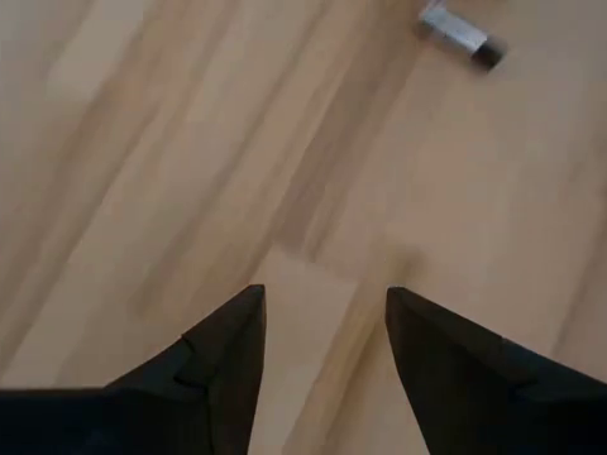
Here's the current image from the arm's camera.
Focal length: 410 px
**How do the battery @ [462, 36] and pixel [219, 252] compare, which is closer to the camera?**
It looks like pixel [219, 252] is nearer.

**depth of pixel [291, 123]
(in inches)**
7.1 inches, roughly.

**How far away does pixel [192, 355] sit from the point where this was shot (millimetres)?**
Roughly 66 millimetres from the viewpoint.

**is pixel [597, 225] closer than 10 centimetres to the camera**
No

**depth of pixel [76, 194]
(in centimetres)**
Depth: 16.4 centimetres.

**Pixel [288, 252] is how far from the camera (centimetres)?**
The camera is 17.4 centimetres from pixel [288, 252].

